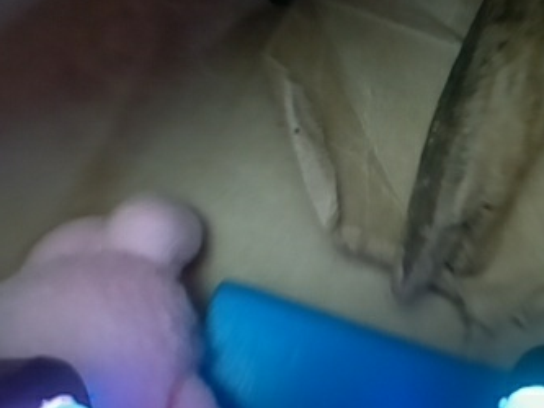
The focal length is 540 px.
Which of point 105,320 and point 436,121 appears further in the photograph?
point 436,121

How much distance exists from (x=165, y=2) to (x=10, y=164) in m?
0.047

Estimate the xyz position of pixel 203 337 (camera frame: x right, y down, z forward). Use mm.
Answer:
(-11, 22, 90)

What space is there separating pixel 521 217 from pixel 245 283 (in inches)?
2.28

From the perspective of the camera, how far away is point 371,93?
0.116 meters

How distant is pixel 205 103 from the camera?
11.7cm

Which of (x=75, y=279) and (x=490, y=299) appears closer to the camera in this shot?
(x=75, y=279)

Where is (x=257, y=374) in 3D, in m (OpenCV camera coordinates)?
(-0.002, 0.028, 0.088)

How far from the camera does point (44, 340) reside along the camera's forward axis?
73 millimetres

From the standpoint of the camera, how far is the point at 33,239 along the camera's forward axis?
0.103m

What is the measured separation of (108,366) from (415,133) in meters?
0.076

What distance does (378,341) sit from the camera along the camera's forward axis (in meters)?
0.089

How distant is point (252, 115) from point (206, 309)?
0.044 meters

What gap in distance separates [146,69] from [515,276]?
0.286 ft

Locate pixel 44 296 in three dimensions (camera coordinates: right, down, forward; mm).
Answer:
(-33, 13, 77)

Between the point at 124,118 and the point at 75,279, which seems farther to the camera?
the point at 124,118

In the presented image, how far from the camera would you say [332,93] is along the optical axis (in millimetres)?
114

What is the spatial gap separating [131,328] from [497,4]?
0.094 m

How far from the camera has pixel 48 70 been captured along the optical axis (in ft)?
0.329

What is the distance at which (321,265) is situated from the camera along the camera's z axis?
0.106 m

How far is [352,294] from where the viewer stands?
0.342 ft
